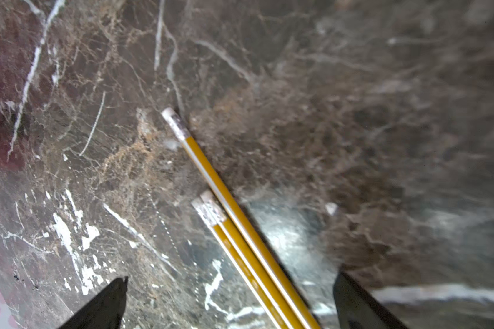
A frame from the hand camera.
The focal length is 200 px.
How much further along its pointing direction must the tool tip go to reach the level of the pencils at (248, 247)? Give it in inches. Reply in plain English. Roughly 1in ahead of the tips.
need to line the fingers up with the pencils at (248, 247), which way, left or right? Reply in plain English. Easy: right.
